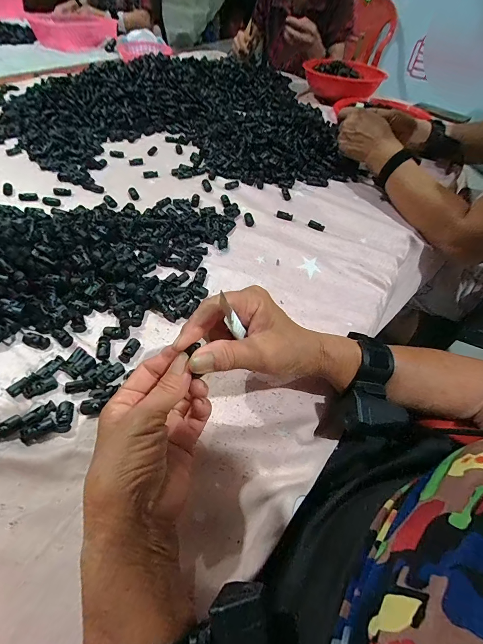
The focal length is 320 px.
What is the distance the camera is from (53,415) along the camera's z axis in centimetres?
29.6

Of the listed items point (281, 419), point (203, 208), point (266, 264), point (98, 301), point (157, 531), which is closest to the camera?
point (157, 531)

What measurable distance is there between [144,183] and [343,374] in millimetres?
491

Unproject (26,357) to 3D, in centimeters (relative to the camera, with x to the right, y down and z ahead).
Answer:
(-22.6, 3.7, 33.3)

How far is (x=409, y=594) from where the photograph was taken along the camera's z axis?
16.4 cm

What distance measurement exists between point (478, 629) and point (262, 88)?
3.377 feet

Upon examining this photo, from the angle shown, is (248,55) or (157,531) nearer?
(157,531)

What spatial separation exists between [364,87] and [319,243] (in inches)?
24.74

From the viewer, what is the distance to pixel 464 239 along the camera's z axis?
1.557 feet

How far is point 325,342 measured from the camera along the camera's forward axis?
0.294 m

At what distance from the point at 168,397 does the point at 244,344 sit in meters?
0.070

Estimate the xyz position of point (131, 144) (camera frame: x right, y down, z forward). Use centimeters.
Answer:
(-23.1, -37.2, 66.8)

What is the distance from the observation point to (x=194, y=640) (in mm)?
176

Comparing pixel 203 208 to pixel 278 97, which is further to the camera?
pixel 278 97

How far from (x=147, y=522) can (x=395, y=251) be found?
0.476 metres

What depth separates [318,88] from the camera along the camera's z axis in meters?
0.884

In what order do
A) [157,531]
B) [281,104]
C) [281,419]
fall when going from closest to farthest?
1. [157,531]
2. [281,419]
3. [281,104]

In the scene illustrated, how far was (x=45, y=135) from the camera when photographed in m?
0.621

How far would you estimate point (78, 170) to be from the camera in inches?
22.76

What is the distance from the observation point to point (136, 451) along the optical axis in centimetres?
19.4

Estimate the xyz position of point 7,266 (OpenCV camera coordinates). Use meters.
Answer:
(-0.269, -0.063, 0.365)

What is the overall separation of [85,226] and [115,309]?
0.494 feet

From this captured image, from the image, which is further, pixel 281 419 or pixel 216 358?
pixel 281 419
